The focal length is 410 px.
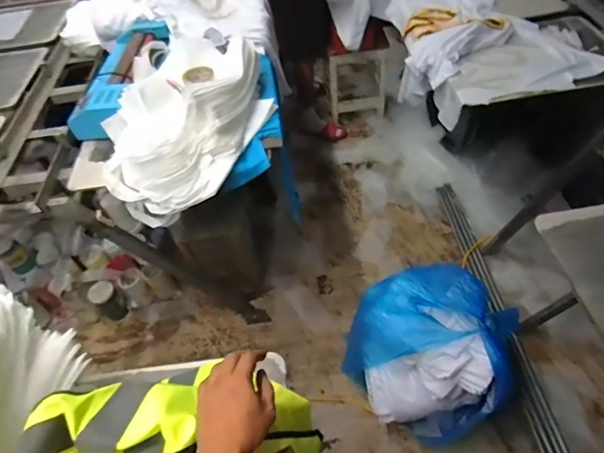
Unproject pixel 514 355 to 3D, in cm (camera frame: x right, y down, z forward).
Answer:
(77.4, 46.9, 148.4)

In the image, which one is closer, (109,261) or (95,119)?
(95,119)

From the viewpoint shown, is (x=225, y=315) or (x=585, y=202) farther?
(x=585, y=202)

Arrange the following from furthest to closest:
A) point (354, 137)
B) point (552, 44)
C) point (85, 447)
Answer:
point (354, 137), point (552, 44), point (85, 447)

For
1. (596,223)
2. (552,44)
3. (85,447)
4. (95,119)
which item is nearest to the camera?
(85,447)

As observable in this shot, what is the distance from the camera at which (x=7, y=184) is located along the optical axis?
124.1 centimetres

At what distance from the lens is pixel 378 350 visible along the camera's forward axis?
1.363 m

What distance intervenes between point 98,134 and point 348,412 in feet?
4.065

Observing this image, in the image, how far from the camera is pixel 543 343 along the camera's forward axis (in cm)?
156.6

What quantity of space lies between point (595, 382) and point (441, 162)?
1192 mm

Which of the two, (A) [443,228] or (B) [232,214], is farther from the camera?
(A) [443,228]

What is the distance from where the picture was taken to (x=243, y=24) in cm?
153.4

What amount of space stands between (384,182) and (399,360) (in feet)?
3.478

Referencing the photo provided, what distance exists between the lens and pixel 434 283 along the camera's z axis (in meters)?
1.318

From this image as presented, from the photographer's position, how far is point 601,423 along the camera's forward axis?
54.33 inches

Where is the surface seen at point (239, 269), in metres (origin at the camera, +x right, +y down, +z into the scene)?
(-0.251, 0.175, 1.668)

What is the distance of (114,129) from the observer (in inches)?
42.77

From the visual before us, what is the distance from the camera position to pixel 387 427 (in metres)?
1.406

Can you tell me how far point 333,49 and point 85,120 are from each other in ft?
4.534

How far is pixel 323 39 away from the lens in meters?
2.134

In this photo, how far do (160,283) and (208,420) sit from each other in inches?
53.29

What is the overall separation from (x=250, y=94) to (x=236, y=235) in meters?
0.600

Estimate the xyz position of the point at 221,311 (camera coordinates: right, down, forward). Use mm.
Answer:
(-345, 365, 1774)
